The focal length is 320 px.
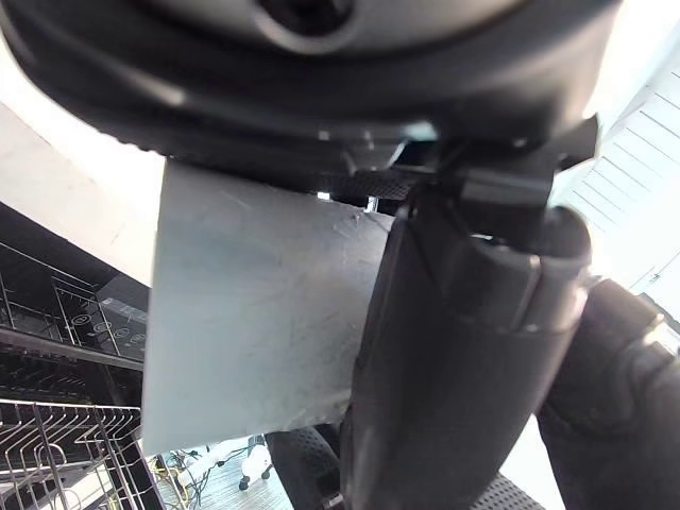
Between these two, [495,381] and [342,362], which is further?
[342,362]

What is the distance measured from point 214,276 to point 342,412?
5.2 cm

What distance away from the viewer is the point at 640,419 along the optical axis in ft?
0.297

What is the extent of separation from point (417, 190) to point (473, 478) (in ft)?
0.207

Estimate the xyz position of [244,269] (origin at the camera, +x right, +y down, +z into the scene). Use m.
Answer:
(-0.028, 0.001, 0.081)

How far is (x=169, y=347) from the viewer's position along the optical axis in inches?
3.01

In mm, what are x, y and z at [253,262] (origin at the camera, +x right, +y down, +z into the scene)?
(-26, -1, 82)

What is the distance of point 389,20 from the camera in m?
0.041

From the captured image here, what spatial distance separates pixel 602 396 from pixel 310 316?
8.9 centimetres

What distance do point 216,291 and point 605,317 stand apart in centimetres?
10.8

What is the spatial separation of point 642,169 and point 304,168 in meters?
2.148

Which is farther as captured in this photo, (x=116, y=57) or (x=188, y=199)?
(x=188, y=199)

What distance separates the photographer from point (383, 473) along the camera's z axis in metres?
0.073

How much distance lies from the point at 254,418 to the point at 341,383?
24 millimetres

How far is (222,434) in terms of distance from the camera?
0.268ft

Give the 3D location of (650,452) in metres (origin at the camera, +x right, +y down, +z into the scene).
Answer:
(0.086, 0.054, 0.090)

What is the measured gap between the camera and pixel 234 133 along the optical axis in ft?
0.178

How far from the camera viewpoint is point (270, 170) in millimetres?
70

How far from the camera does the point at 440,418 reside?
6.4 centimetres

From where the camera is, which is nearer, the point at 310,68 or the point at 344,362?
the point at 310,68

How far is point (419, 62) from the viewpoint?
0.148 feet
